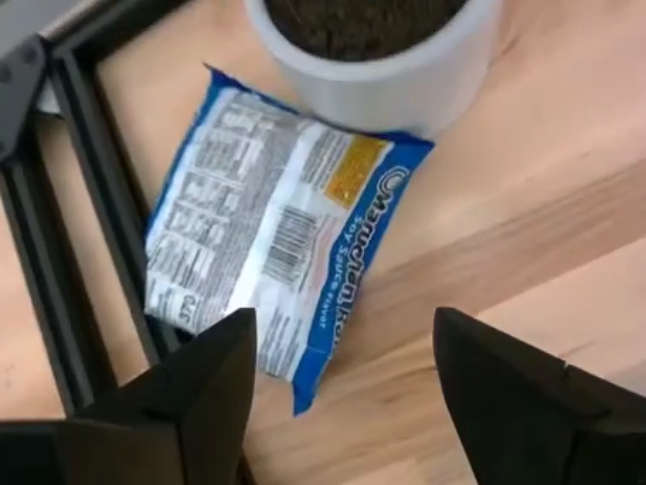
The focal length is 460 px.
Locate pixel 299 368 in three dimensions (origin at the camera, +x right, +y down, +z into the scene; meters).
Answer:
(-0.011, 0.056, 0.203)

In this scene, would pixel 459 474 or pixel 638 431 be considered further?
pixel 459 474

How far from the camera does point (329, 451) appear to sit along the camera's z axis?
0.223m

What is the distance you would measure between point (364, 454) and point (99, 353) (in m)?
0.155

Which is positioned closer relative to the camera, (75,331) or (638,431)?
(638,431)

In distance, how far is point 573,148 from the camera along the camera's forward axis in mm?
230

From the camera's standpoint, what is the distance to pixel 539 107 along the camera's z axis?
0.237m

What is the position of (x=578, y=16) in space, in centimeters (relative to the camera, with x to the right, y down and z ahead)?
(13.2, -11.7, 24.3)

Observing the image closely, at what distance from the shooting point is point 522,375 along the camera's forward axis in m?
0.071

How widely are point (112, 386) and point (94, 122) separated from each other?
157mm

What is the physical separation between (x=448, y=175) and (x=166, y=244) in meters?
0.149

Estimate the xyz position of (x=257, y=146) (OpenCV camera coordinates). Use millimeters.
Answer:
(-32, -46, 219)

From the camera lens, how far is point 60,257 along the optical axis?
10.54 inches

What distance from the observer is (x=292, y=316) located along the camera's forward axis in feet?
0.666

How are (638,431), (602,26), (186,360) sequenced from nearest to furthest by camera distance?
(638,431) → (186,360) → (602,26)

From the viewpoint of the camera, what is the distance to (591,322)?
0.701 ft

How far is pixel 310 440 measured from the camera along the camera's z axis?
22.6 cm

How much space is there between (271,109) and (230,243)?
0.068 metres

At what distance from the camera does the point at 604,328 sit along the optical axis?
0.696 ft

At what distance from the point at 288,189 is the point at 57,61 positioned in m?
0.193

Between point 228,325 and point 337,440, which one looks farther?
point 337,440

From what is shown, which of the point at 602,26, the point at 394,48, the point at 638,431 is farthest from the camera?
the point at 602,26

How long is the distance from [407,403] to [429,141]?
12.8 centimetres
